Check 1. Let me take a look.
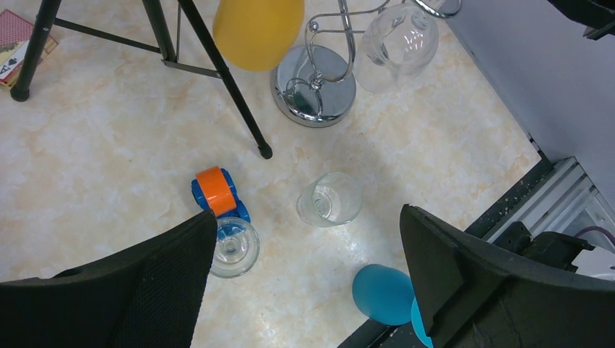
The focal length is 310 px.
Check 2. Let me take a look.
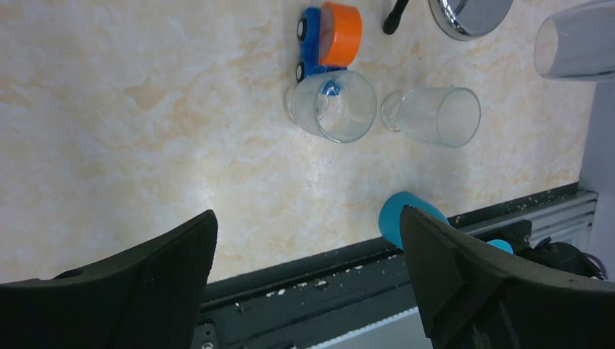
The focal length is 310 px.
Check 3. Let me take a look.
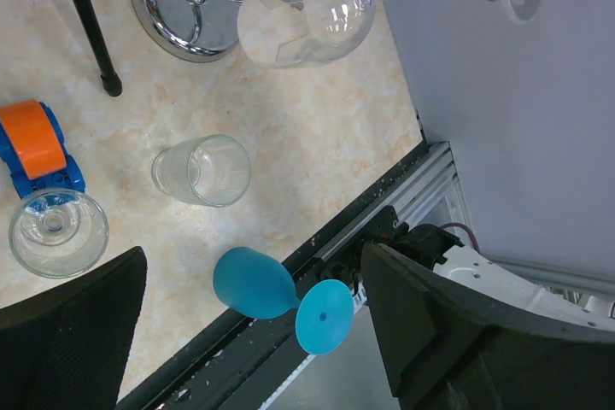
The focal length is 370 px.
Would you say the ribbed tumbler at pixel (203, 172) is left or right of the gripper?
Left
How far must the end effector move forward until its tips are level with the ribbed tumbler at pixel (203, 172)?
~0.157 m
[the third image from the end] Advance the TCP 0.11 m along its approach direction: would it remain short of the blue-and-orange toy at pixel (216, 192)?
Yes
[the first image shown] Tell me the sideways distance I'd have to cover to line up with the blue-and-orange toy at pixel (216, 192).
0.120 m to the left
